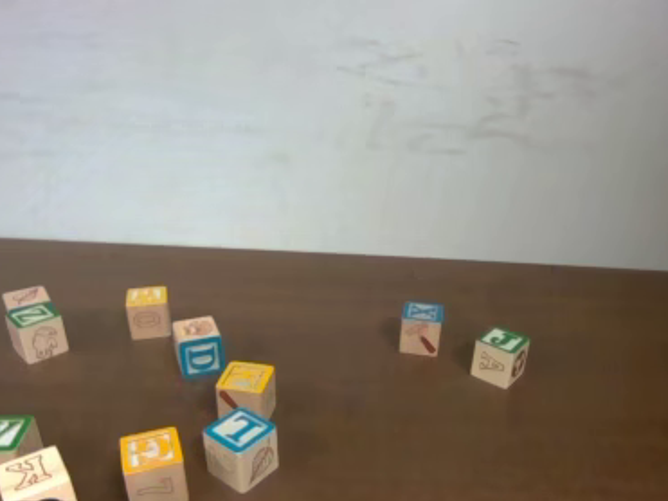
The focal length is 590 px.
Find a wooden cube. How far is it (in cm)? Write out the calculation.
Location: (152, 449)
Edges: (125, 476), (182, 465)
Span in pixels = √((182 − 125)² + (476 − 465)²) = 58 px
Real span ≈ 2.8 cm
Distance from the camera = focal length × real span ÷ span in pixels = 590 × 2.8 ÷ 58 = 28.5 cm
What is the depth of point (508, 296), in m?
0.568
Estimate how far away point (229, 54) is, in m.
0.548
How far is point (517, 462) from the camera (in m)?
0.362
